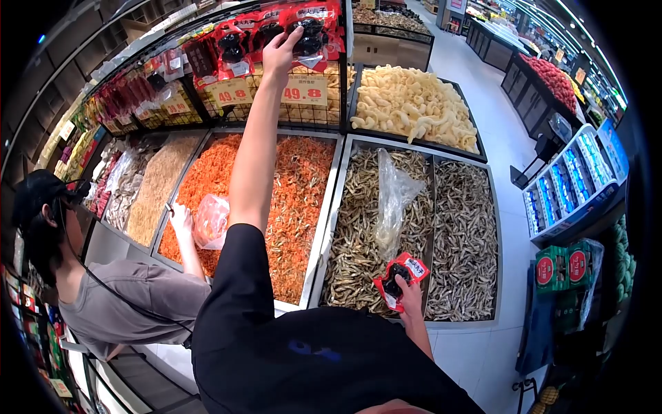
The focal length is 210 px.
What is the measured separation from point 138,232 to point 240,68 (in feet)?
3.289

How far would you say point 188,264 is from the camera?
0.520m

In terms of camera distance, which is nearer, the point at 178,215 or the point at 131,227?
the point at 178,215

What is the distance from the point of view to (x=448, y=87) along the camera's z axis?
3.354 ft

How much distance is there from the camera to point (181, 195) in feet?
2.707

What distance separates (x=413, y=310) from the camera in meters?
0.452

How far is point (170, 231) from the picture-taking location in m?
0.821

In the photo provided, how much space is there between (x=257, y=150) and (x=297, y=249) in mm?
490

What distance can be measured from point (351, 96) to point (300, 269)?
985 mm

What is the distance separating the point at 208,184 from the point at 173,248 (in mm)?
337

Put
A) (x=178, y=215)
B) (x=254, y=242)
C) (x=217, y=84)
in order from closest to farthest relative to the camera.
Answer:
1. (x=254, y=242)
2. (x=178, y=215)
3. (x=217, y=84)

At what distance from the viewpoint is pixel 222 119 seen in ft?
3.696

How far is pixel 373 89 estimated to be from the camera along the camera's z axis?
1.062 meters

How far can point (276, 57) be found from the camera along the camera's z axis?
31.2cm

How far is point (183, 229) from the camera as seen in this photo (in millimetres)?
561

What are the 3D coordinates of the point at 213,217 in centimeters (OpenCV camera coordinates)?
(-40.6, 3.7, 74.4)

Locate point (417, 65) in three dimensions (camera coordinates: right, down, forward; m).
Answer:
(1.312, -1.896, 2.113)

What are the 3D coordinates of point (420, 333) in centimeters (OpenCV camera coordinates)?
(25.5, 31.4, 42.1)

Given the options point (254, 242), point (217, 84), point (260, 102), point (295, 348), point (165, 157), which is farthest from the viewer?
point (165, 157)

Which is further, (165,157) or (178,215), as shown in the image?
(165,157)

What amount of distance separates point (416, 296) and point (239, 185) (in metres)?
0.488

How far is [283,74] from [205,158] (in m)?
0.684

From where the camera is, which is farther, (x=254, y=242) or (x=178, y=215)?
(x=178, y=215)
